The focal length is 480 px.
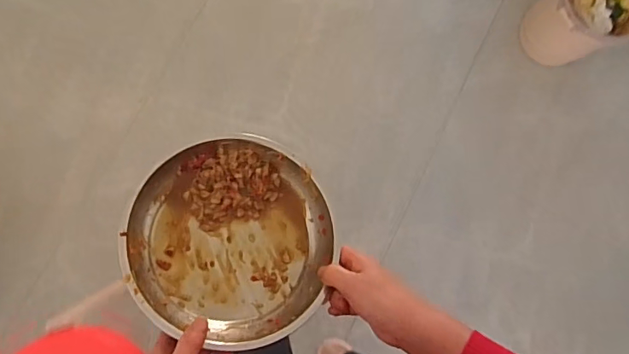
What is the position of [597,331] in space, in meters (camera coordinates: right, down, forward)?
(0.784, 0.426, 1.402)

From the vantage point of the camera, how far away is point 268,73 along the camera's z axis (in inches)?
52.40

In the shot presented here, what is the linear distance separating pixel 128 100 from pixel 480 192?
1.009 meters

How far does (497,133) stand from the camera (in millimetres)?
1383

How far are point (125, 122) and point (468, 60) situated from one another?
3.214 feet

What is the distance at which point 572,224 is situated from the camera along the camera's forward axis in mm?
1423

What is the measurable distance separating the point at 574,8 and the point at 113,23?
120.9 centimetres

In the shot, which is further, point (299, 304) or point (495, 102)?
point (495, 102)

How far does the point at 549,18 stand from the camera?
1244 mm

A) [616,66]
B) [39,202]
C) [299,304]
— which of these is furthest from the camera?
[616,66]

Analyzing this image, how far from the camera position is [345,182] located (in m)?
1.331

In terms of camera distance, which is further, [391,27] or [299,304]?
[391,27]

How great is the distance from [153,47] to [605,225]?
1.381m

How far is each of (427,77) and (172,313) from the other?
109.1 cm

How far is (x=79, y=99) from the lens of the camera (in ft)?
4.262

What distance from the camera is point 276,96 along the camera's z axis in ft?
4.372

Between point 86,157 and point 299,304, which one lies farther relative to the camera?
point 86,157

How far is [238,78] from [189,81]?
0.134 metres

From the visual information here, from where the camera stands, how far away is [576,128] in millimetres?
1432

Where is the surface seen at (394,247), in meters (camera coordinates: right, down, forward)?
(0.213, 0.188, 1.318)

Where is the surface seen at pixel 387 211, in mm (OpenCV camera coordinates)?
(196, 91, 1333)

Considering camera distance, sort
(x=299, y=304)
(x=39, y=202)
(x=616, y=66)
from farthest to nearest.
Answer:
(x=616, y=66) → (x=39, y=202) → (x=299, y=304)

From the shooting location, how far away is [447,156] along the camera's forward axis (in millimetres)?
1372
